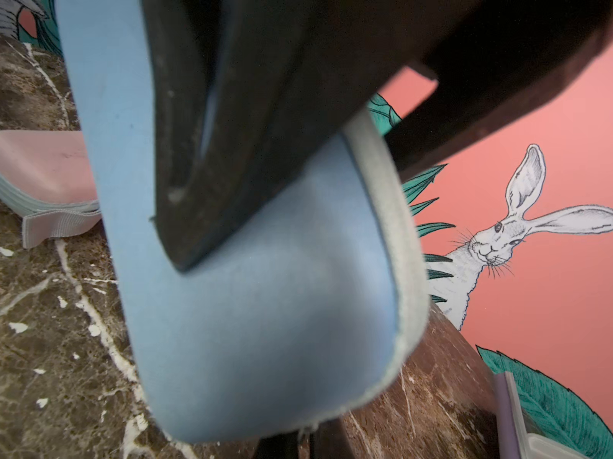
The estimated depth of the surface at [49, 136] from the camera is 18.2 centimeters.
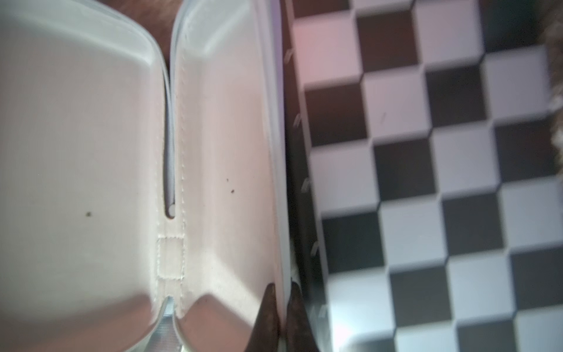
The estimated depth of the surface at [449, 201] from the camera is 10.2 centimeters.
